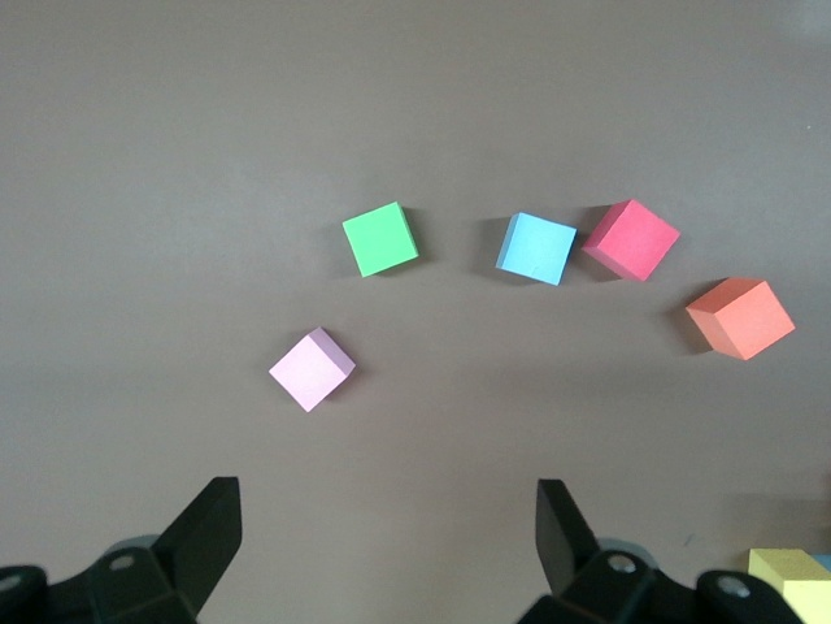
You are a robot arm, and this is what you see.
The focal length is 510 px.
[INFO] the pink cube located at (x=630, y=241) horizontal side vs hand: Right.
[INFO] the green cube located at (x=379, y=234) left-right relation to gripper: Left.
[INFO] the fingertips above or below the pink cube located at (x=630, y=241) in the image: Below.
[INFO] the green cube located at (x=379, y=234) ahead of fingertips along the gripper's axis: 362 millimeters.
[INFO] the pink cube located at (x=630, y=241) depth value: 508 millimeters.
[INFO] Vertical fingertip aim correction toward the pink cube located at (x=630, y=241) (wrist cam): Up.
